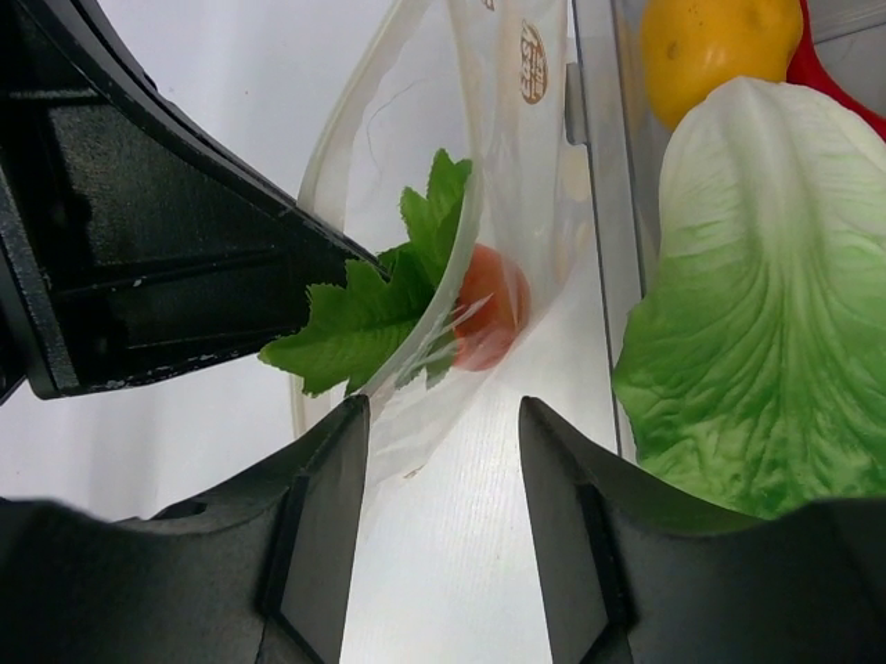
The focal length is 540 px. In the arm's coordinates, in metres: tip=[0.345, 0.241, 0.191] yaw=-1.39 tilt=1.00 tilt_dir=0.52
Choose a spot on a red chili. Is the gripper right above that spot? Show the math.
Red chili: at (807, 72)
Spot straight below the gripper: (587, 383)
Offset right in the image ~ 0.107 m
Offset up in the image ~ 0.142 m
Image right, in the arm's axes = (cos(yaw), sin(yaw)) = (cos(-1.39), sin(-1.39)) = (0.180, -0.984)
Image up, in the arm's axes = (-sin(yaw), cos(yaw)) = (0.984, 0.180)
Move = offset right * image right + offset up * image up = 0.107 * (0.180, -0.984) + 0.142 * (0.984, 0.180) = (0.159, -0.080) m
New position = tip + move = (0.345, 0.241) + (0.159, -0.080) = (0.504, 0.161) m
Length of the move = sqrt(0.159**2 + (-0.080)**2) = 0.178 m
Lined up (within 0.02 m)? 0.178 >= 0.02, so no
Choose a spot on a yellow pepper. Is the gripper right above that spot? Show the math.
Yellow pepper: at (699, 42)
Spot straight below the gripper: (587, 383)
Offset right in the image ~ 0.065 m
Offset up in the image ~ 0.145 m
Image right, in the arm's axes = (cos(yaw), sin(yaw)) = (cos(-1.39), sin(-1.39)) = (0.180, -0.984)
Image up, in the arm's axes = (-sin(yaw), cos(yaw)) = (0.984, 0.180)
Move = offset right * image right + offset up * image up = 0.065 * (0.180, -0.984) + 0.145 * (0.984, 0.180) = (0.154, -0.038) m
New position = tip + move = (0.345, 0.241) + (0.154, -0.038) = (0.499, 0.203) m
Length of the move = sqrt(0.154**2 + (-0.038)**2) = 0.159 m
Lined up (within 0.02 m)? 0.159 >= 0.02, so no
